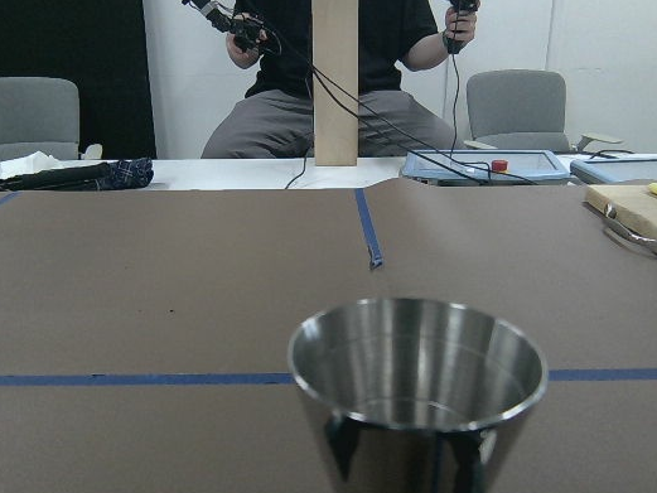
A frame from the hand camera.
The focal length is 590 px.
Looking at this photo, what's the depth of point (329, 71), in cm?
Its depth is about 123.0 cm.

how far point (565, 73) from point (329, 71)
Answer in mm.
About 1687 mm apart.

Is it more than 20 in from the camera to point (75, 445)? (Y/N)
N

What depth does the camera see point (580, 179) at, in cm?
113.3 cm or so.

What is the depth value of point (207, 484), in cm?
The depth is 24.3 cm.

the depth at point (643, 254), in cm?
I'd estimate 48.5 cm.

